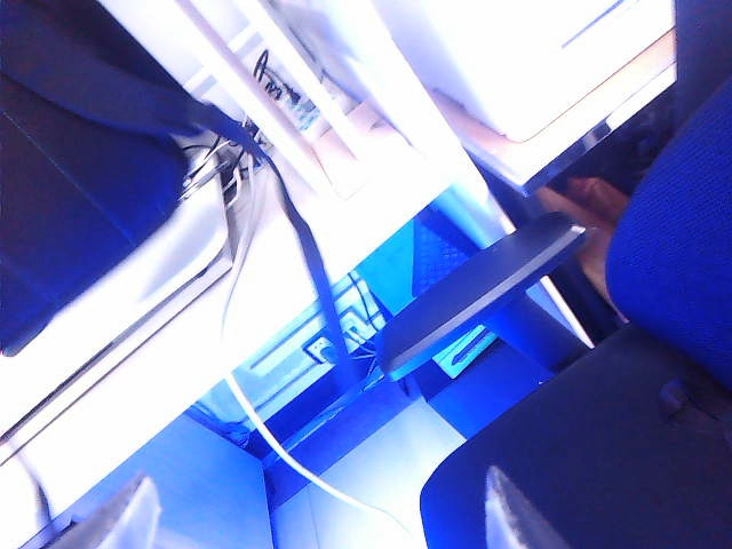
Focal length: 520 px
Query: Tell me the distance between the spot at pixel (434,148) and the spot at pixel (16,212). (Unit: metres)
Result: 0.583 metres
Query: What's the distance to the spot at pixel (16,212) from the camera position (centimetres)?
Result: 71.9 centimetres
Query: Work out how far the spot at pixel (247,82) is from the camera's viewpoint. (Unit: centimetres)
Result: 58.7 centimetres
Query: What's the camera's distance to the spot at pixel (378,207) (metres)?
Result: 0.612 metres
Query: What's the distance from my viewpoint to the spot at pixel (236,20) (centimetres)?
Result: 97.7 centimetres
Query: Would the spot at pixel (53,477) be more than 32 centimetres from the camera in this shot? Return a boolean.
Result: true
